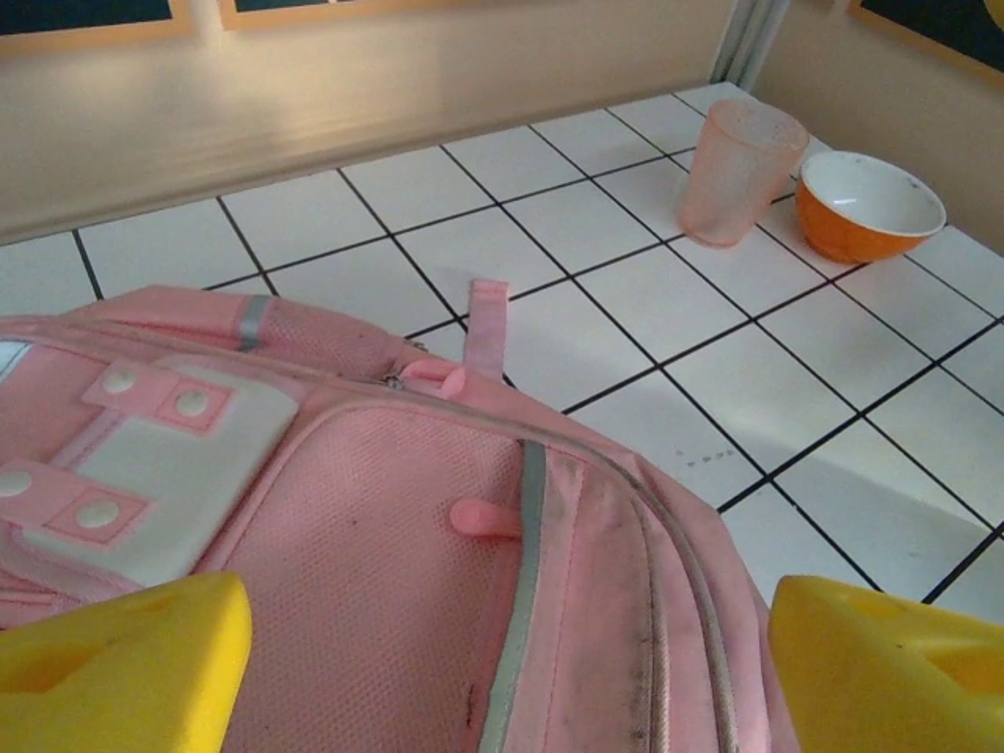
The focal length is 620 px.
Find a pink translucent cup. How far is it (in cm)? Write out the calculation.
Pixel: (741, 170)
Edge pixels: (694, 154), (778, 196)
Size in pixels = sqrt((778 - 694)^2 + (196 - 154)^2) = 94 px
Real size ≈ 7.3 cm
Distance = focal length * real size / size in pixels = 620 * 7.3 / 94 = 48.1 cm
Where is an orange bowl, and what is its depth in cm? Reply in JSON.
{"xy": [868, 201], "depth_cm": 54.1}
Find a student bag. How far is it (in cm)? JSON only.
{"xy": [392, 534], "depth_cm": 21.8}
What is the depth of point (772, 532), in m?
0.353
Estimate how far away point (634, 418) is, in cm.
39.3
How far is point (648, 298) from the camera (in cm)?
46.8
